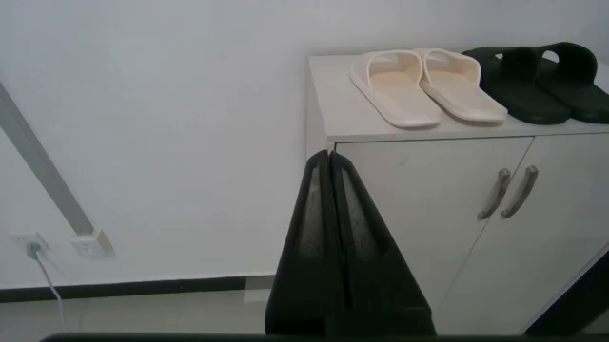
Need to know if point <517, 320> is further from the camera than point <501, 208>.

yes

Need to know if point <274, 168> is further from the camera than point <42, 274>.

no

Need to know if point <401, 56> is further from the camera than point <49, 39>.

no

